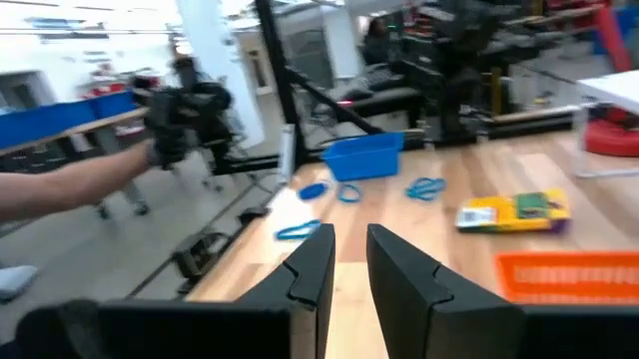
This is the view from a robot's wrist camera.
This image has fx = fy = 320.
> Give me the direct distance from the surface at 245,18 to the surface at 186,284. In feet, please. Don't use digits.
fifteen feet
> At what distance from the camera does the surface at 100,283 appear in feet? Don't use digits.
seven feet
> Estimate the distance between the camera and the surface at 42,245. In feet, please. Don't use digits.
ten feet
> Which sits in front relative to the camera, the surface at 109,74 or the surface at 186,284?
the surface at 186,284
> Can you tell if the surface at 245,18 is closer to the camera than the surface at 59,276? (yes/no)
no
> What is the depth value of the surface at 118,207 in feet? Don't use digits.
twelve feet
